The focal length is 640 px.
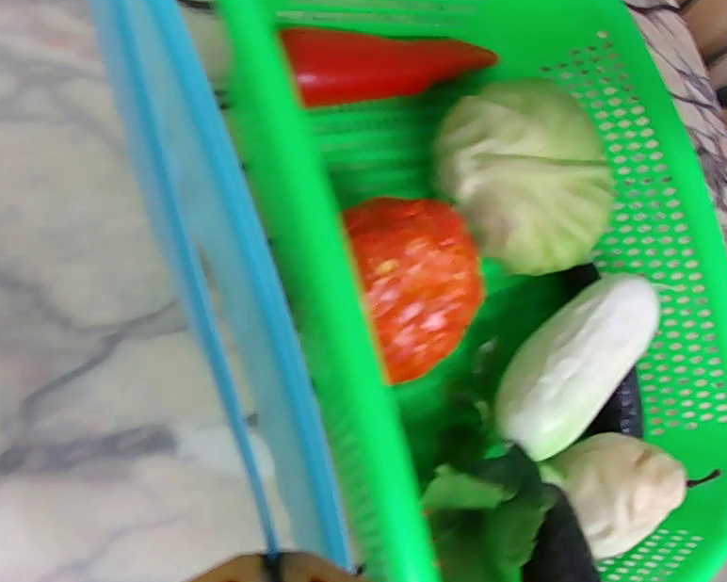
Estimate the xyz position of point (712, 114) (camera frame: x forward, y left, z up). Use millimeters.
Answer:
(583, -391, 184)

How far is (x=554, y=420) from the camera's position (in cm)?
26.9

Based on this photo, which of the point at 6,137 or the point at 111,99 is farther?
the point at 111,99

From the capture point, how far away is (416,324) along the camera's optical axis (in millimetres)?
244

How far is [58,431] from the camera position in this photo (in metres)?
0.22

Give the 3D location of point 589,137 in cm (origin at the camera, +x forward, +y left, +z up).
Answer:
(28.4, -11.2, 7.3)

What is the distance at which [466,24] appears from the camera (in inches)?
14.11

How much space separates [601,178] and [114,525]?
0.864 feet

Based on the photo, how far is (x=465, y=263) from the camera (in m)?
0.25

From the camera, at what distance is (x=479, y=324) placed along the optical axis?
33.0 cm

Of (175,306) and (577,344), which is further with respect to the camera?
(577,344)

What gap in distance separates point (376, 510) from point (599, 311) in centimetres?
17.2

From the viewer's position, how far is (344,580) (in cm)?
8.0

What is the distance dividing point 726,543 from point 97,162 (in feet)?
1.23

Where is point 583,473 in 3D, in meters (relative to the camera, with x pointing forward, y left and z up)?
(0.289, -0.112, -0.090)

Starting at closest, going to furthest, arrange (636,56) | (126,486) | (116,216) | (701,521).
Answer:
(126,486), (116,216), (701,521), (636,56)

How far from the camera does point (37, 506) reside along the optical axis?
0.21 meters

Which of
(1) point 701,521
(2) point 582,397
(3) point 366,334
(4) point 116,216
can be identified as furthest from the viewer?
(1) point 701,521

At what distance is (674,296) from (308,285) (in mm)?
254

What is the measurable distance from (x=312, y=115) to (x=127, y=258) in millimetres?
118

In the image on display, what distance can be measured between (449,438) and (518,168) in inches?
5.20

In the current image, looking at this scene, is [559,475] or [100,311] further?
[559,475]

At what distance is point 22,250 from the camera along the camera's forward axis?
22.9cm
